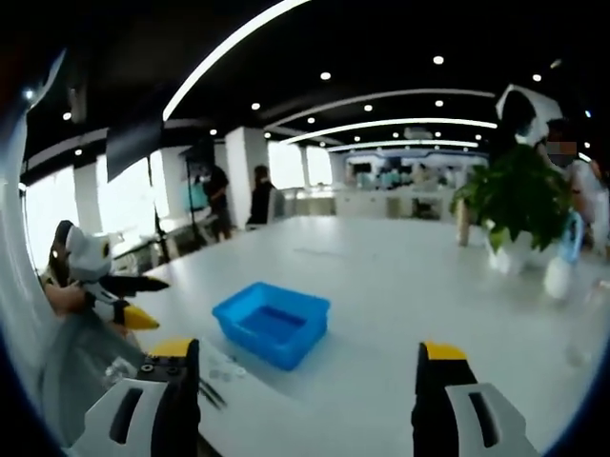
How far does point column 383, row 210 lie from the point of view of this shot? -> 2.591 m
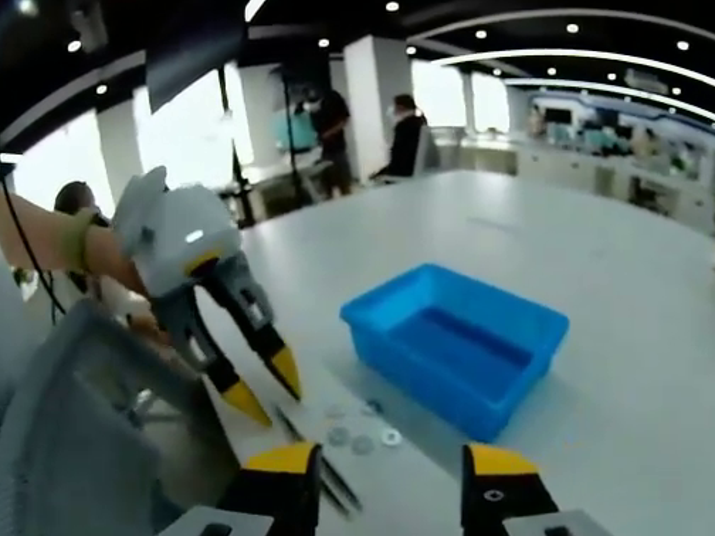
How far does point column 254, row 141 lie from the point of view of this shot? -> 3.647 m
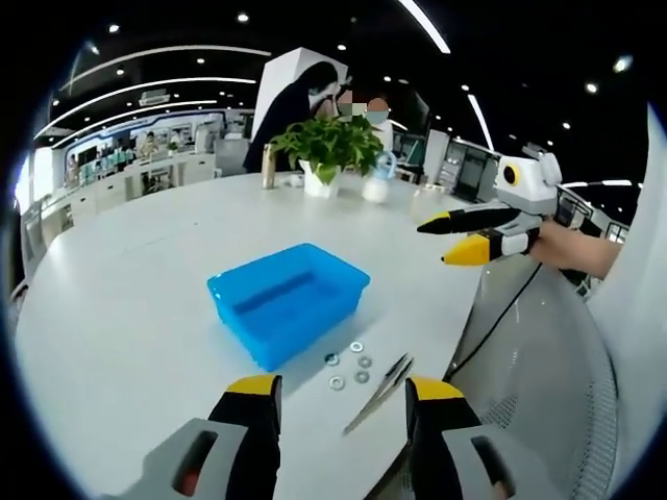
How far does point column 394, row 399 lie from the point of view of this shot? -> 0.197 m
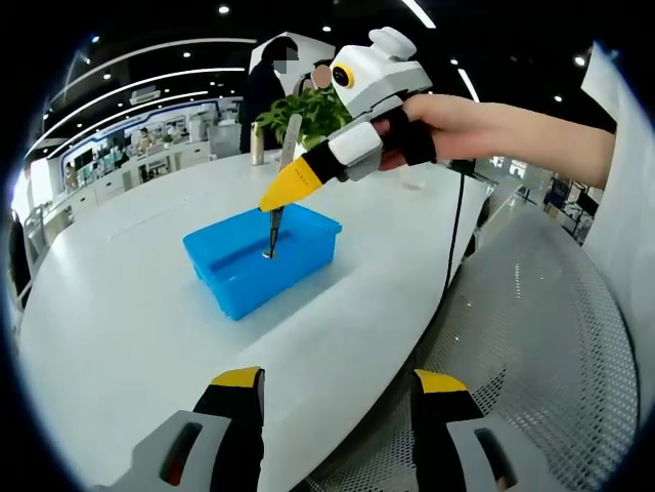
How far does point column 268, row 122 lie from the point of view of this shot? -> 0.612 m
